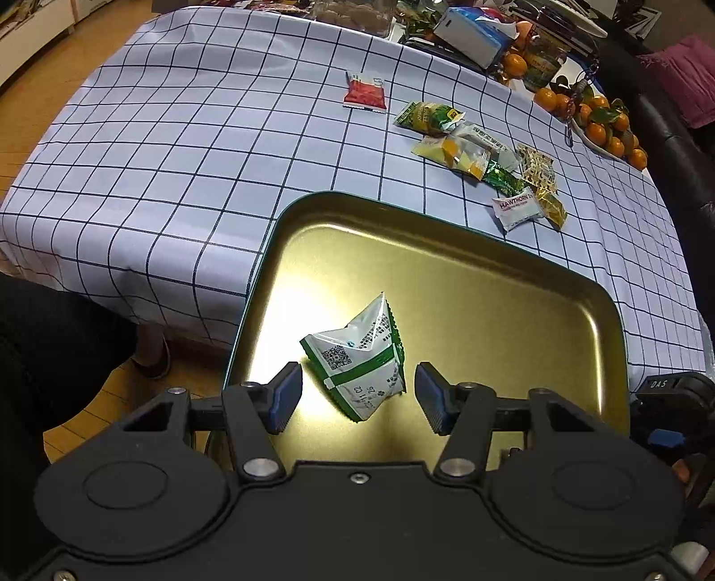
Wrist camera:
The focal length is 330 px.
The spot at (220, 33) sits 29.6cm from the camera.
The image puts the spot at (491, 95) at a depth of 37.2cm.
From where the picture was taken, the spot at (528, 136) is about 37.6cm away.
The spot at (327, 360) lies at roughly 17.7cm from the camera.
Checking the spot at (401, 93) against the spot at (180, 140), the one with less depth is the spot at (180, 140).
